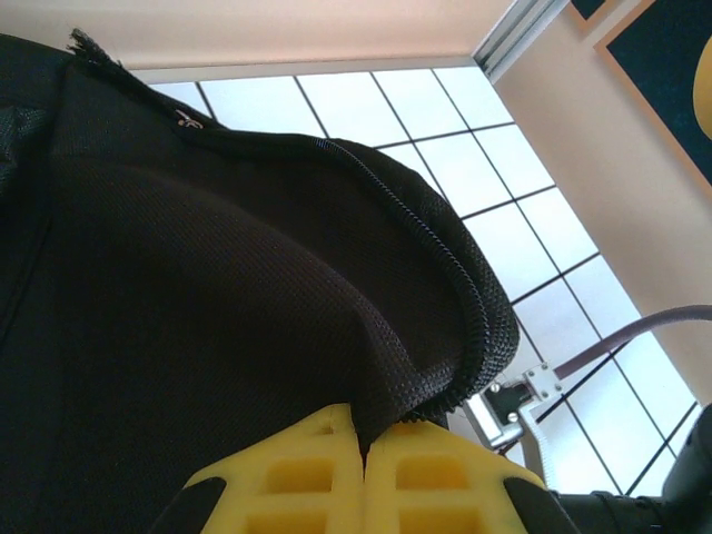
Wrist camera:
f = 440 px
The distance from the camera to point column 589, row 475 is 15.5 inches.
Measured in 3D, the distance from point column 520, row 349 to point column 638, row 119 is 13.6 inches.
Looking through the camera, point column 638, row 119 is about 21.2 inches away.
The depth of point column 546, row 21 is 22.8 inches.
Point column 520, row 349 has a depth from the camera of 16.5 inches.
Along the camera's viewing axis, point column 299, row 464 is 2.8 inches out.
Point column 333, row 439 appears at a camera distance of 3.0 inches.
